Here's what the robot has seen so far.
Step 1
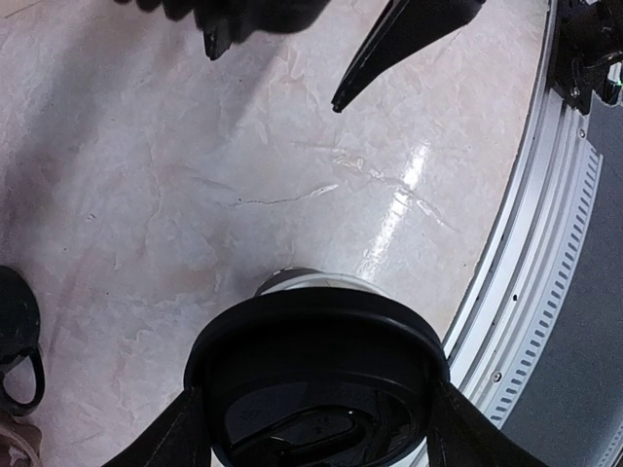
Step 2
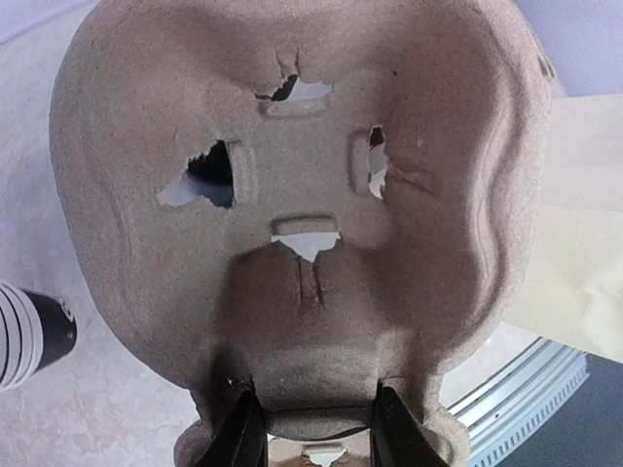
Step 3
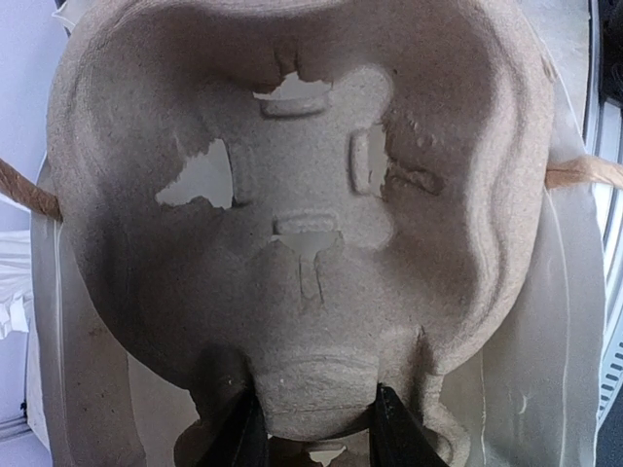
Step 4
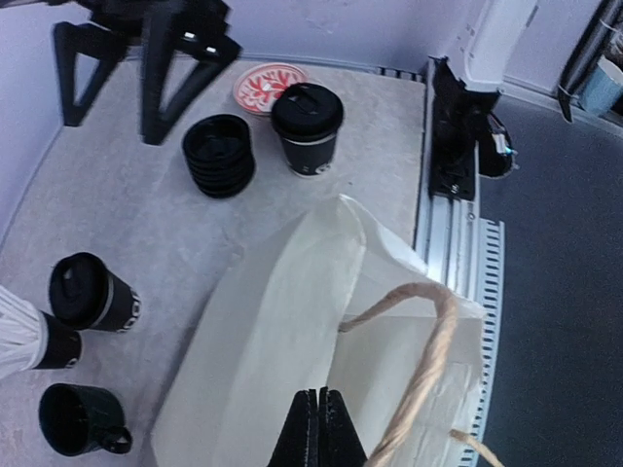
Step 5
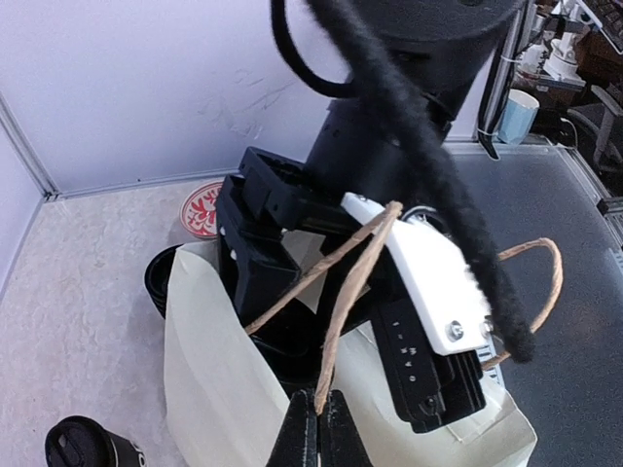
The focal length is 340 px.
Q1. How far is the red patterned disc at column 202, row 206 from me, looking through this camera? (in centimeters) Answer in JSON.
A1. {"result_cm": 54.1}

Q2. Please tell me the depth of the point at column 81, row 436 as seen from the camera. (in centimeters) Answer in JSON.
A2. {"result_cm": 24.0}

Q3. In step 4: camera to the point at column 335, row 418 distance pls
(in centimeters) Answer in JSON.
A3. {"result_cm": 7.5}

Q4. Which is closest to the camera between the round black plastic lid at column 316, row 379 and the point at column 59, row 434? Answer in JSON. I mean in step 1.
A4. {"result": "round black plastic lid at column 316, row 379"}

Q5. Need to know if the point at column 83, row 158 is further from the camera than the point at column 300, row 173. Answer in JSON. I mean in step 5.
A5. {"result": true}

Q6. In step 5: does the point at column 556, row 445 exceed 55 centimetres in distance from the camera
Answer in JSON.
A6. {"result": false}

